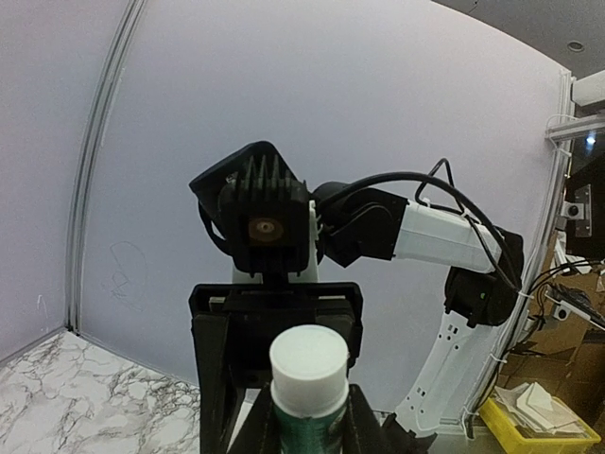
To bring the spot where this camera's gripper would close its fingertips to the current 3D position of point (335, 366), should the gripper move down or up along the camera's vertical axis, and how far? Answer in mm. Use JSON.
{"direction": "up", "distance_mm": 24}

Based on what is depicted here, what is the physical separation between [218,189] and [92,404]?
1.667ft

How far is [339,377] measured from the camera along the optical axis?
0.067 m

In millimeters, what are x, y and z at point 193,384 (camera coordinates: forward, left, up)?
(594, 243, -318)

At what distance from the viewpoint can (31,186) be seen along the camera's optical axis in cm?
45.8

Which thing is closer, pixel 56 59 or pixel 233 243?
pixel 233 243

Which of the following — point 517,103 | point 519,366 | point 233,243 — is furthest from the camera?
point 519,366

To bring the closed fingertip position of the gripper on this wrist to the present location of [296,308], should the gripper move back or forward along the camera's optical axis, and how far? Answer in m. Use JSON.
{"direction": "forward", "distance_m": 0.072}

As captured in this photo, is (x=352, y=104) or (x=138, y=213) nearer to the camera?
(x=352, y=104)

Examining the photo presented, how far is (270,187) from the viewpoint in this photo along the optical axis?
0.119m

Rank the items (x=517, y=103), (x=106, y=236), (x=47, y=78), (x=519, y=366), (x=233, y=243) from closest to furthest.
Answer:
(x=233, y=243), (x=47, y=78), (x=517, y=103), (x=106, y=236), (x=519, y=366)

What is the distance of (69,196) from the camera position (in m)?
0.581

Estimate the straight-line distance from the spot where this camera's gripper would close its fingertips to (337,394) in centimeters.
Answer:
2.9

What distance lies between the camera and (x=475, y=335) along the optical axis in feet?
1.196

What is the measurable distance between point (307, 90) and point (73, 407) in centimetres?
73.0

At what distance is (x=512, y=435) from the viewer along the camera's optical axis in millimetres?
512

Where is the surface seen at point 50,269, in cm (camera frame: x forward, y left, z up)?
(55.6, 58.1, -8.0)

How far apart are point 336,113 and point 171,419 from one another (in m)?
0.646

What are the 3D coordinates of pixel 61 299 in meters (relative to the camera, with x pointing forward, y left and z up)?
(0.608, 0.600, -0.160)

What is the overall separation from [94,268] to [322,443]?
765 millimetres

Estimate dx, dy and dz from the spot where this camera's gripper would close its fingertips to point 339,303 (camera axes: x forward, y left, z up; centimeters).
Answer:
(7.9, -1.6, 1.5)

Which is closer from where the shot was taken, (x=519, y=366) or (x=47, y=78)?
(x=47, y=78)

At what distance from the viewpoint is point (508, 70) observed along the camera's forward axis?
1.799 ft

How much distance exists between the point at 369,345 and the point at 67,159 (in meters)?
0.768

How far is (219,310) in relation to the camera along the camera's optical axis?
6.92 inches

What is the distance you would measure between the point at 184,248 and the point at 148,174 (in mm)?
175

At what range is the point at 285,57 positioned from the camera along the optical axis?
57.0cm
